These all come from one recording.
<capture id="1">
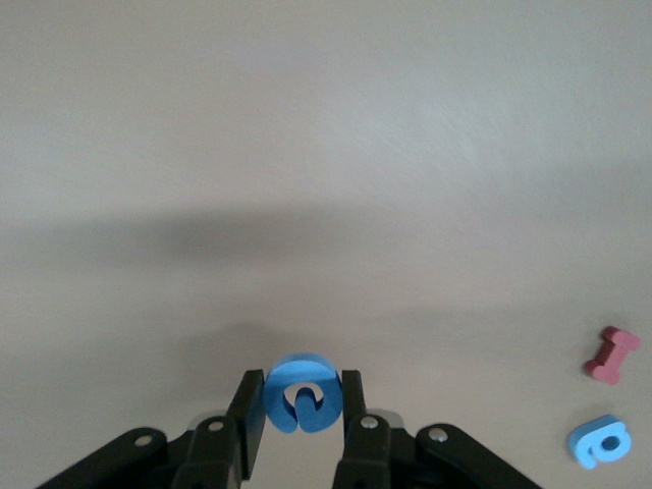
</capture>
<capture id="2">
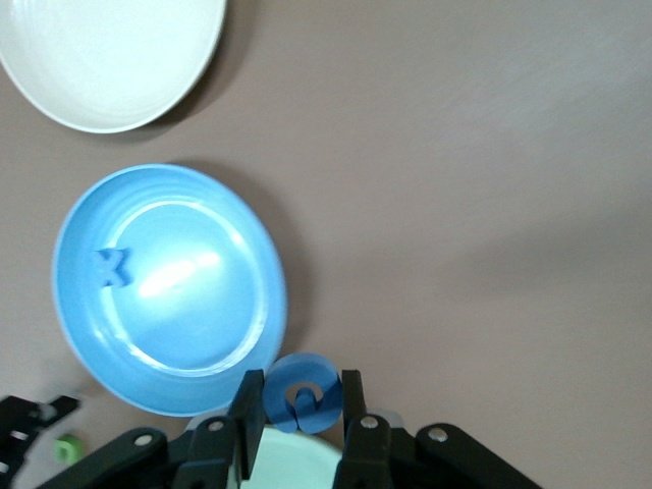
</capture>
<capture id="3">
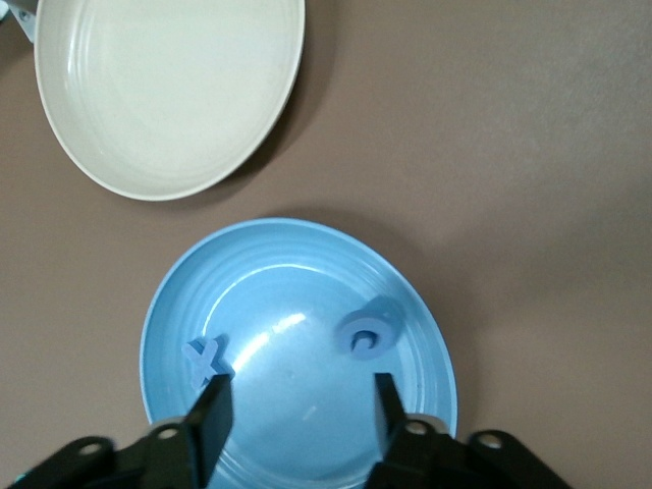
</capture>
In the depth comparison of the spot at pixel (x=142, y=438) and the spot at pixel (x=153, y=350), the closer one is the spot at pixel (x=142, y=438).
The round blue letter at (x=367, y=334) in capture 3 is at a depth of 228 mm.
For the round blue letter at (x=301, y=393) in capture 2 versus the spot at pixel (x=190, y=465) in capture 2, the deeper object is the round blue letter at (x=301, y=393) in capture 2.
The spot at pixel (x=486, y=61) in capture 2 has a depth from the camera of 256 mm.
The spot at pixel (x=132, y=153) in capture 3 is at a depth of 270 mm.
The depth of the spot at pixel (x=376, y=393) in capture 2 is 303 mm.
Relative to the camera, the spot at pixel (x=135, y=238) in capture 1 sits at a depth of 221 mm.
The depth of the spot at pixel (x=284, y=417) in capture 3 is 251 mm.
